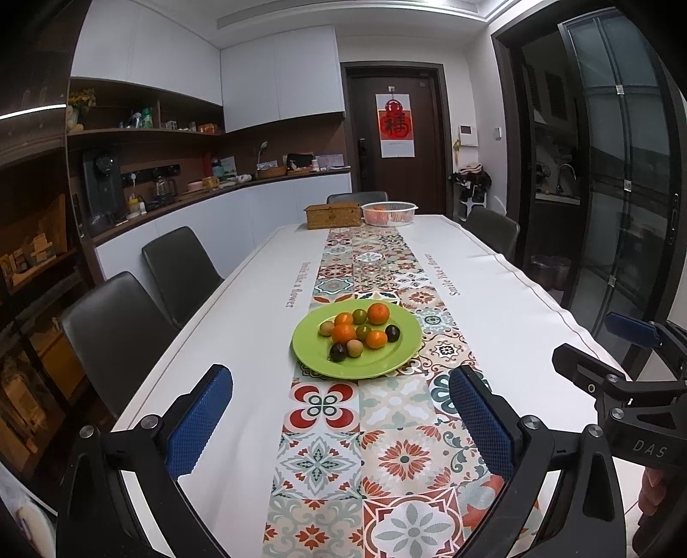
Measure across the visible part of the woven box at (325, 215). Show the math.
Actual span ≈ 24.5 cm
Opposite edges: (307, 217), (359, 213)
Span in the image = √((359 - 307)² + (217 - 213)²) = 52 px
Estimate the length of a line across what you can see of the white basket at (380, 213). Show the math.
Actual span ≈ 23.8 cm
Opposite edges: (363, 214), (414, 214)
Span in the image = 414 - 363 = 51 px
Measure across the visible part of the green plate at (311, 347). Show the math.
Actual span ≈ 21.7 cm
Opposite edges: (292, 339), (421, 339)
Span in the image = 421 - 292 = 129 px
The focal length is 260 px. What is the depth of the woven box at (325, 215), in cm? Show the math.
Distance = focal length · actual span / span in the image = 260 · 24.5 / 52 = 122.5 cm
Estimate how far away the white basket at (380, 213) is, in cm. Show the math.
Distance = focal length · actual span / span in the image = 260 · 23.8 / 51 = 121.3 cm
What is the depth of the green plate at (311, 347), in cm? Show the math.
Distance = focal length · actual span / span in the image = 260 · 21.7 / 129 = 43.7 cm
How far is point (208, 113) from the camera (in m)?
1.693
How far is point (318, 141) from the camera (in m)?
2.074
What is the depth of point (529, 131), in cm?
134.3
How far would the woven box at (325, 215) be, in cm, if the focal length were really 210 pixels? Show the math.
Distance = focal length · actual span / span in the image = 210 · 24.5 / 52 = 98.9 cm
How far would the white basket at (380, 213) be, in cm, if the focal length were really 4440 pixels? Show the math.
Distance = focal length · actual span / span in the image = 4440 · 23.8 / 51 = 2072.0 cm
